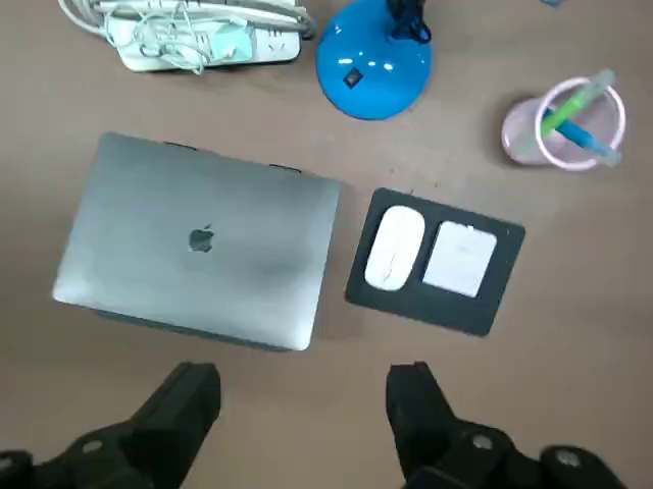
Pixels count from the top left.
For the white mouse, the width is 6 cm.
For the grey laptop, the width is 21 cm.
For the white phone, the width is 8 cm.
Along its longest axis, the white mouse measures 11 cm.
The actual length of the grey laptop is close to 30 cm.
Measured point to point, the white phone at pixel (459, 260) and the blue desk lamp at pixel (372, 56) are 28 cm apart.
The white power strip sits 41 cm from the camera.
